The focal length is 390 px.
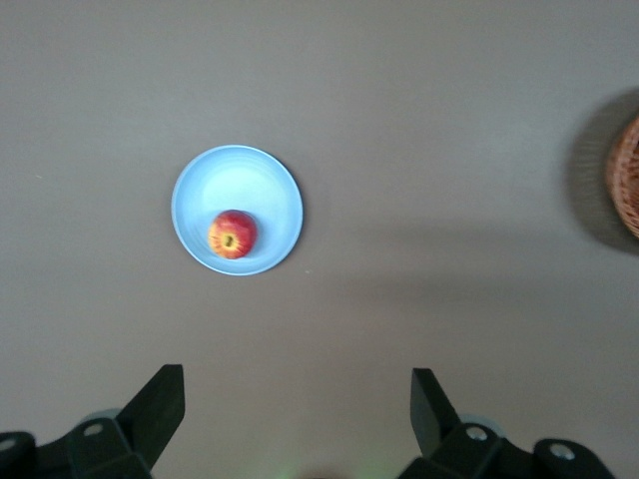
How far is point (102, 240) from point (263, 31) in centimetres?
41.5

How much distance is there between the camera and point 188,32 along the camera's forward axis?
57.0 centimetres

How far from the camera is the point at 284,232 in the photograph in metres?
0.608

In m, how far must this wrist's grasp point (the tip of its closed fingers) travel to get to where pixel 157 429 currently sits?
0.058

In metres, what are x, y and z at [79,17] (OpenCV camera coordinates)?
(-0.361, -0.336, 0.569)

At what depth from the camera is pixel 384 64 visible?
572 millimetres

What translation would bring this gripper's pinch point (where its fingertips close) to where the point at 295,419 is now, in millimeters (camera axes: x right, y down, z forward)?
(-38, 246, 511)

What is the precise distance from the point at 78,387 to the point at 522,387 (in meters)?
0.771

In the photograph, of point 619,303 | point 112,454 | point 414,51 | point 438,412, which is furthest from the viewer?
point 619,303

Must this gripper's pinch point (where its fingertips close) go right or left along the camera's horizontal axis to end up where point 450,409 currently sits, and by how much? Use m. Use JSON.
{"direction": "right", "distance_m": 0.050}

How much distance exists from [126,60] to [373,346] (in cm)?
59.4

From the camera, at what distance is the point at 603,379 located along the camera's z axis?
0.650m

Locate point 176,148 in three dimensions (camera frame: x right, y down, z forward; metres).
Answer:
(-0.228, -0.149, 0.599)

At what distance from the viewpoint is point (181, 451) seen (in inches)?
27.20

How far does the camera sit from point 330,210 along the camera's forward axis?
61.1 cm

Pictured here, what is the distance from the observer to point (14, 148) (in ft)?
1.980

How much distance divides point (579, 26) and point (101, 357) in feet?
3.014

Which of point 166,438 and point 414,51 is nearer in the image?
point 166,438

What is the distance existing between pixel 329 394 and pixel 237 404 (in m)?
0.163

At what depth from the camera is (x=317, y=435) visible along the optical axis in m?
0.680

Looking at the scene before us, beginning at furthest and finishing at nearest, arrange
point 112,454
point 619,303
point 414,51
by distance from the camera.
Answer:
point 619,303 > point 414,51 > point 112,454

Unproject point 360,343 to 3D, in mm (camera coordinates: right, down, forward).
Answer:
(64, 168, 648)

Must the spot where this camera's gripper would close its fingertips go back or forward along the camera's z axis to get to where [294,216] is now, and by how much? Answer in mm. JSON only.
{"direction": "forward", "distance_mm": 434}

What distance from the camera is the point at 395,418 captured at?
671mm

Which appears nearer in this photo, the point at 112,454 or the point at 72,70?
the point at 112,454

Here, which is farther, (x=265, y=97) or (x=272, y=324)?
(x=272, y=324)

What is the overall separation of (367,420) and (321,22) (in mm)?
648
